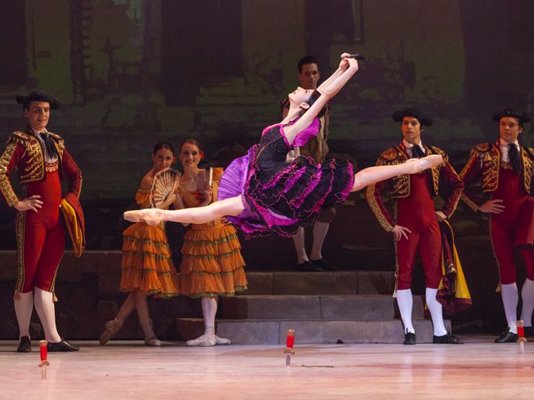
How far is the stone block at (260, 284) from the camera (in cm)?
1606.2
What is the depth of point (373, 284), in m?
16.12
